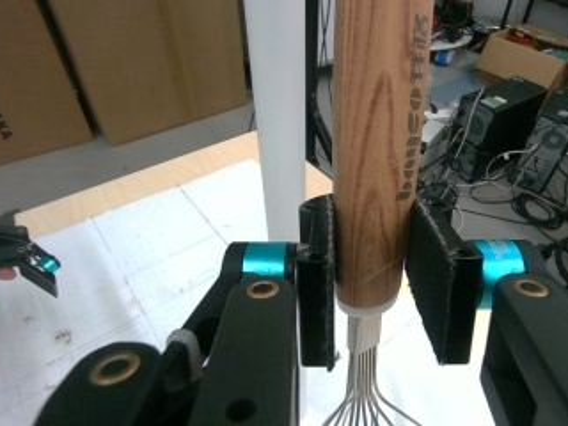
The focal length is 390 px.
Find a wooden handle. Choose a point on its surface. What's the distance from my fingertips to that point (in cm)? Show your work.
Where the fingertips would meet: at (361, 242), depth ≈ 11.2 cm
Wooden handle: at (382, 31), depth ≈ 8.0 cm
Ahead = object depth - fingertip depth = 8.0 - 11.2 = -3.2 cm
Right of the fingertips ≈ 0.2 cm
Down from the fingertips ≈ -4.6 cm
Straight-line distance = √(ahead² + right² + down²) = √((-3.2)² + 0.2² + (-4.6)²) = 5.6 cm
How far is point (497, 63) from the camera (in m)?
2.57
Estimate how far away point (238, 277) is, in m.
0.08
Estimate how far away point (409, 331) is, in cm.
44.2
